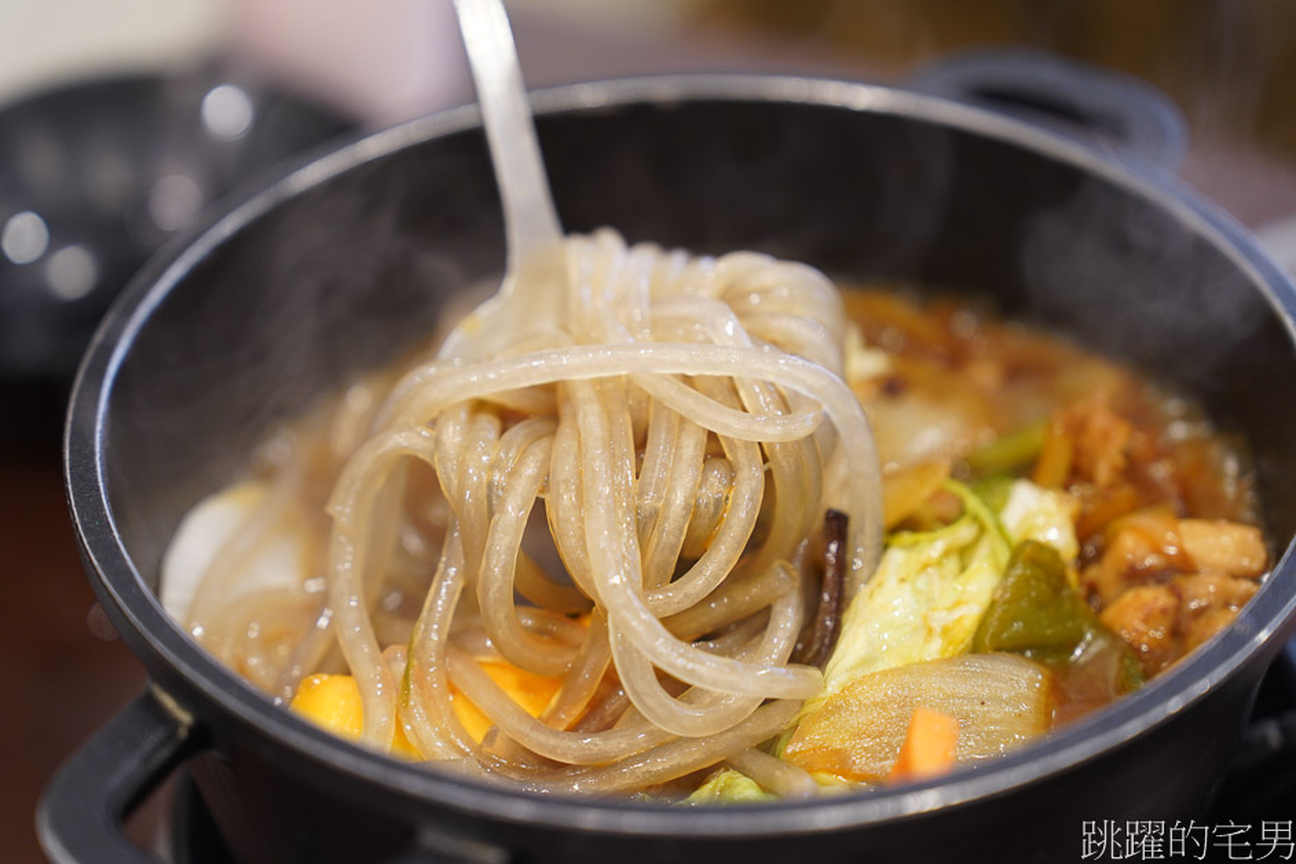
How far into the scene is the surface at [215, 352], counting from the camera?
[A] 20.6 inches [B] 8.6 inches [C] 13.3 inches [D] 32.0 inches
C

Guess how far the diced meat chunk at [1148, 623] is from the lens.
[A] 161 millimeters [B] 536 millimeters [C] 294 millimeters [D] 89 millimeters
C

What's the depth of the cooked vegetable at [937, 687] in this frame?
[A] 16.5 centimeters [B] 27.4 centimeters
B

